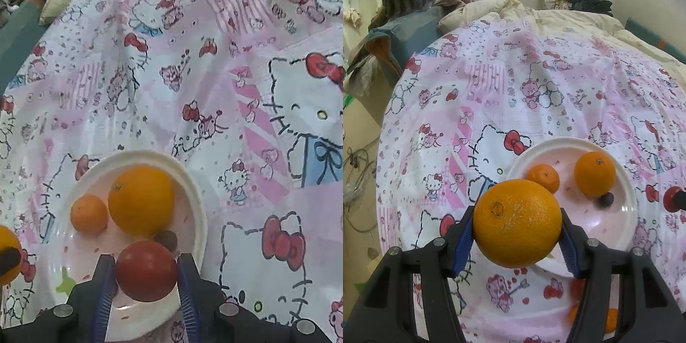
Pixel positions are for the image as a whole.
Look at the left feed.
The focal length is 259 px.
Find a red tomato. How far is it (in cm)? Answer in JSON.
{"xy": [146, 270], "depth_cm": 11.5}
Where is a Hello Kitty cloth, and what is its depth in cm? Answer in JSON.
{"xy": [324, 127], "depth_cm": 16.3}
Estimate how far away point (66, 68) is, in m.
0.45
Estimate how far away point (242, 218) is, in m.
0.19
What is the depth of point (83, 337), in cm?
6.9
